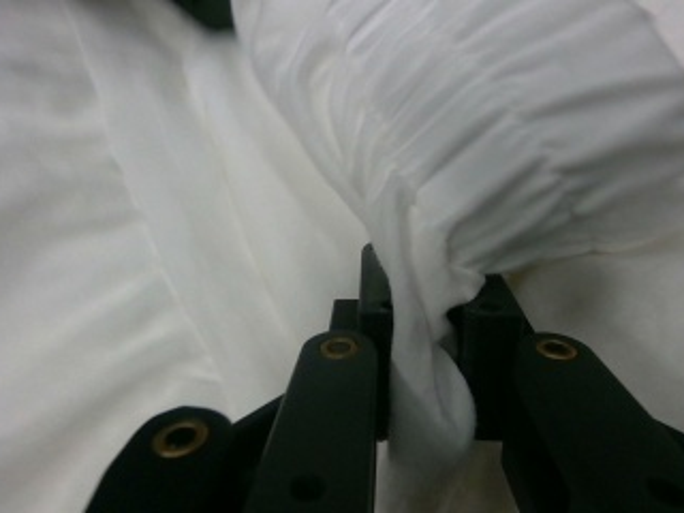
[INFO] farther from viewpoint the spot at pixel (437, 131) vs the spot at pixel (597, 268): The spot at pixel (597, 268)
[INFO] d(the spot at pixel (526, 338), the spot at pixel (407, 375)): 2 centimeters
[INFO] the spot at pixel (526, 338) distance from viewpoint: 7 centimeters
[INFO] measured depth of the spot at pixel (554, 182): 8 centimeters
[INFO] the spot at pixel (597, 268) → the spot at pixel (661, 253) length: 2 centimeters
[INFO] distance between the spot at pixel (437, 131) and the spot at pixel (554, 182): 2 centimeters
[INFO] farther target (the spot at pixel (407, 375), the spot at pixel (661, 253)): The spot at pixel (661, 253)
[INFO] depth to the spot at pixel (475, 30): 8 centimeters
